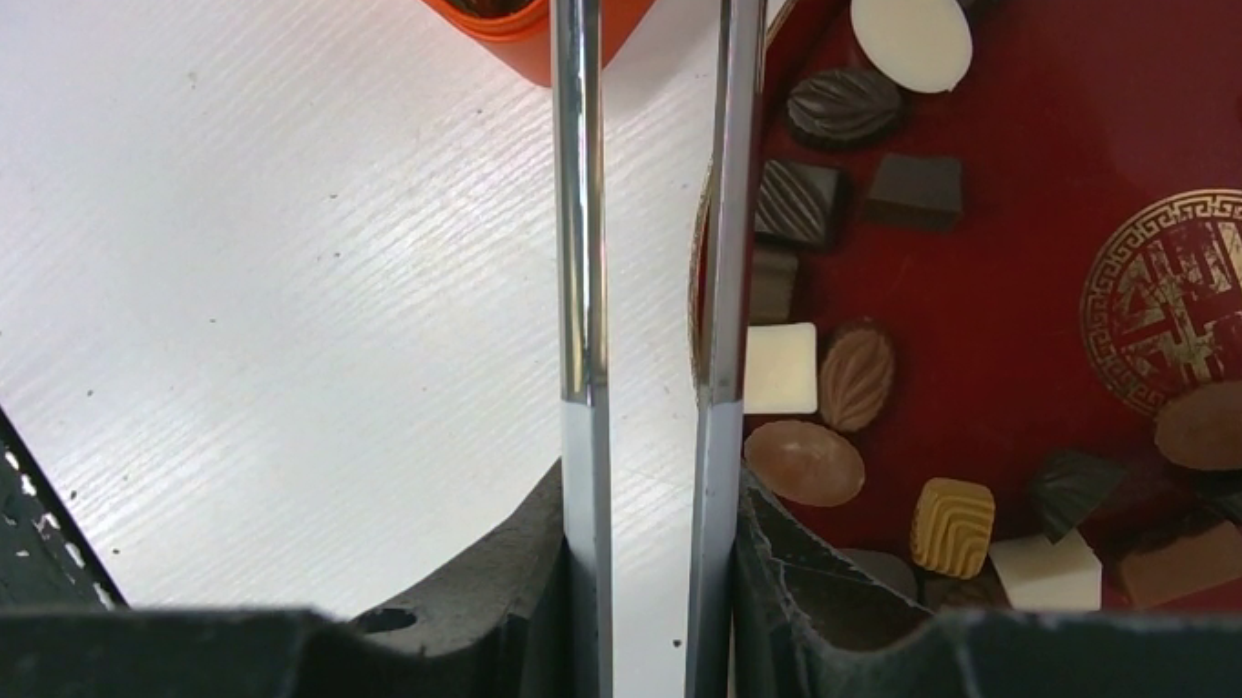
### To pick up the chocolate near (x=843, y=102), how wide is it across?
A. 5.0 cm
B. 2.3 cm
B.

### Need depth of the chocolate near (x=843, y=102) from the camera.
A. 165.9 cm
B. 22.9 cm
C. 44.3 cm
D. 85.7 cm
B.

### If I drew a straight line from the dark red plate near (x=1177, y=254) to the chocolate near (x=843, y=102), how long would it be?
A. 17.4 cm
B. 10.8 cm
B.

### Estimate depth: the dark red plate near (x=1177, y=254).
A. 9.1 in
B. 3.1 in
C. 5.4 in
A.

